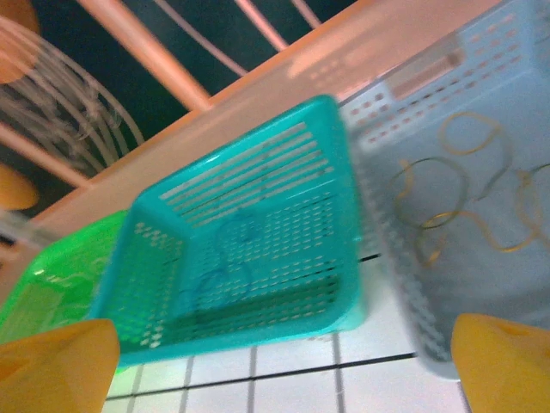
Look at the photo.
Could you work out the distance between the spot at <367, 188> and the spot at <278, 301>?
[A] 3.4 inches
[B] 6.7 inches

B

Could you work out the distance between the spot at <85, 200> and the spot at <182, 19>?
[A] 8.8 inches
[B] 19.5 inches
[C] 5.9 inches
[D] 13.1 inches

B

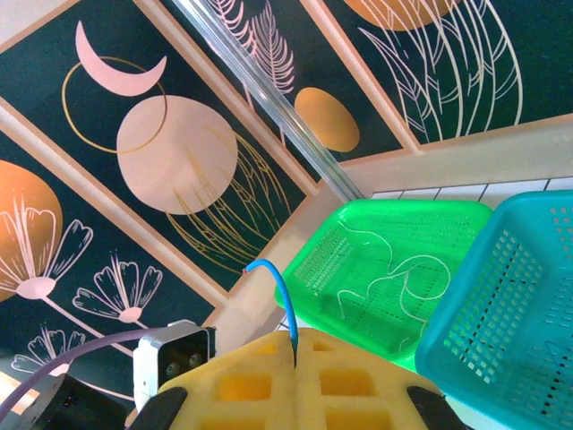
Could you work out the distance between the spot at <158, 237> and the spot at <460, 314>?
[A] 5.4 inches
[B] 22.7 inches
[C] 11.1 inches

B

Could you work out the distance between the spot at <541, 118> and the spot at <500, 168>?
[A] 3.3 inches
[B] 7.1 inches
[C] 10.6 inches
[D] 4.8 inches

D

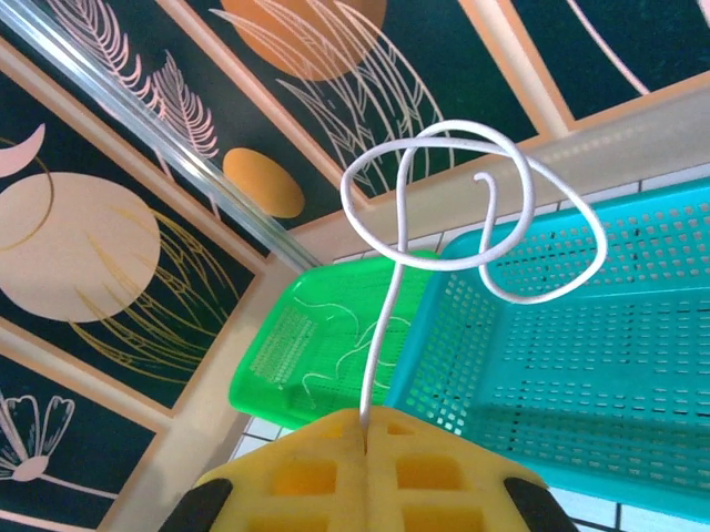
Could you work out the distance between the spot at <164, 287> and the spot at <293, 137>?
[A] 30.1 inches
[B] 20.8 inches
[C] 14.3 inches
[D] 43.7 inches

C

Could you work out the distance between the spot at <168, 436> and the spot at <121, 196>?
[A] 7.8 inches
[B] 17.0 inches

B

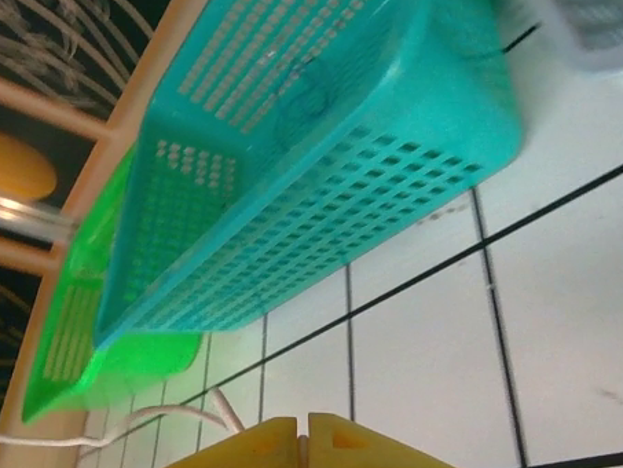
Could you work out the distance between the spot at <344, 252> and the spot at <339, 150>?
[A] 2.2 inches
[B] 3.1 inches
[C] 4.4 inches

C

Could you work out the distance between the spot at <552, 443> and the spot at <88, 457>?
[A] 57.7 inches
[B] 26.4 inches

B

